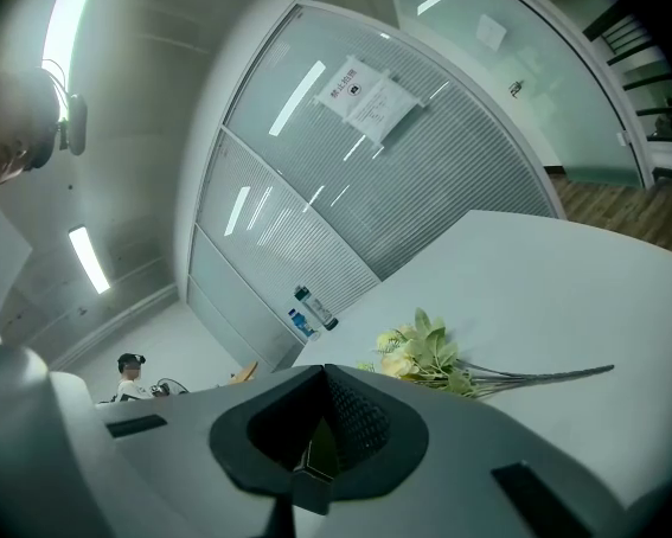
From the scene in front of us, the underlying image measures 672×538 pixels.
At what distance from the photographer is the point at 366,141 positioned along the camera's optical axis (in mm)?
848

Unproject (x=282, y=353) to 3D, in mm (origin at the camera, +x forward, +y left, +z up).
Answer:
(2047, 663, -1064)

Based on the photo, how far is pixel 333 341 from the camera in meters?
0.679

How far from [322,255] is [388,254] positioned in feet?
1.439

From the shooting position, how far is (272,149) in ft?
3.457

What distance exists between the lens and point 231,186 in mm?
1316

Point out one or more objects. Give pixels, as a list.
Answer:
- marker [322, 447]

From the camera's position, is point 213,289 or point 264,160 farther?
point 213,289

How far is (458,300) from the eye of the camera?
32.6cm

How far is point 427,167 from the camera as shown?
79.7 cm

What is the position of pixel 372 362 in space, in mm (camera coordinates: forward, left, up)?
(383, -87, -215)

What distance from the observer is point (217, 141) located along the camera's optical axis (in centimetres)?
116.6

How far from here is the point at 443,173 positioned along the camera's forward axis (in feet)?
2.551

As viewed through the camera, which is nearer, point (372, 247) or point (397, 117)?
point (397, 117)

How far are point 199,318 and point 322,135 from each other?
12.254 ft

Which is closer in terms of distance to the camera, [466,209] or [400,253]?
[466,209]

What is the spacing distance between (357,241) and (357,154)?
0.502m

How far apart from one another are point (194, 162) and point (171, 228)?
4.234 ft
